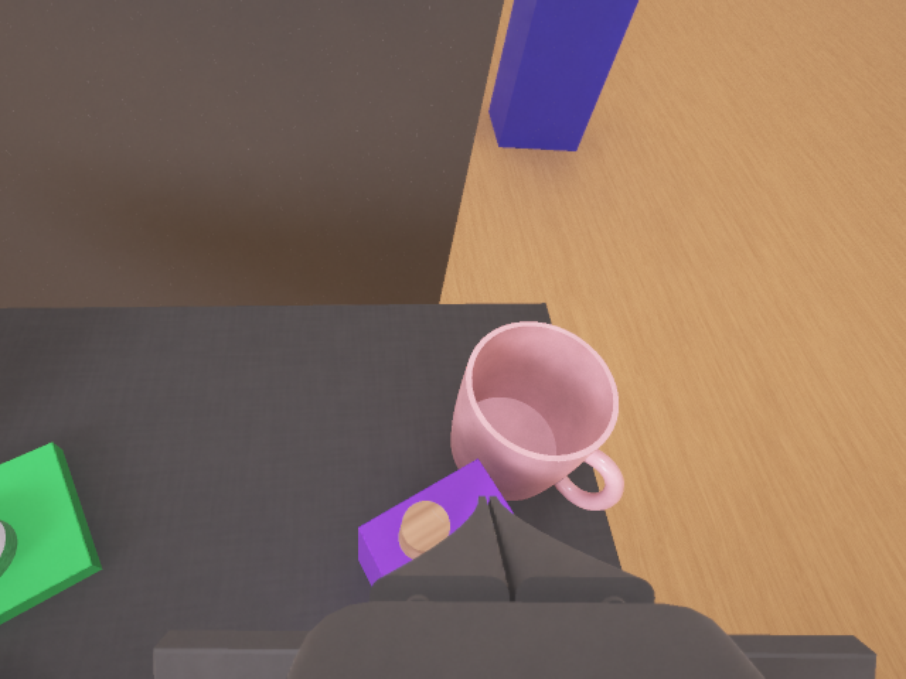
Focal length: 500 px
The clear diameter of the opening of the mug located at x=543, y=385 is 79 mm.
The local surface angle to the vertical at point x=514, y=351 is 1 degree.
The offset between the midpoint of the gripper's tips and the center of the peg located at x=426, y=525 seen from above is 16 mm.
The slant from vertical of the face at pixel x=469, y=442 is 2 degrees.
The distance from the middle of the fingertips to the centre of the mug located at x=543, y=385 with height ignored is 102 mm.
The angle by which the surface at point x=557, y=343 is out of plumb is 0 degrees.
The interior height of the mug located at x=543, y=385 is 83 mm.
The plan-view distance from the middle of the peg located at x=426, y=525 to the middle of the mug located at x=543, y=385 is 101 mm.
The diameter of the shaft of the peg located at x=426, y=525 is 20 mm.
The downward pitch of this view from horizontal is 55 degrees.
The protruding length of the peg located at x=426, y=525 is 21 mm.
